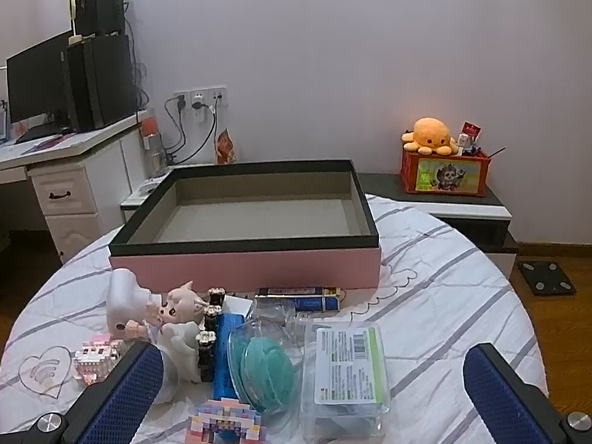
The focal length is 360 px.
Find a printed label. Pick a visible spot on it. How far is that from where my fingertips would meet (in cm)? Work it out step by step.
Where the fingertips would meet: at (313, 343), depth ≈ 12.9 cm
Printed label: at (348, 367), depth ≈ 23.9 cm
Ahead = object depth - fingertip depth = 23.9 - 12.9 = 11.0 cm
Right of the fingertips ≈ 2.5 cm
Down from the fingertips ≈ 4.9 cm
Straight-line distance = √(ahead² + right² + down²) = √(11.0² + 2.5² + 4.9²) = 12.3 cm
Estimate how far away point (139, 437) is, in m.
0.214
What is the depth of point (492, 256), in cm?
124.0
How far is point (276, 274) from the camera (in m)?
0.353
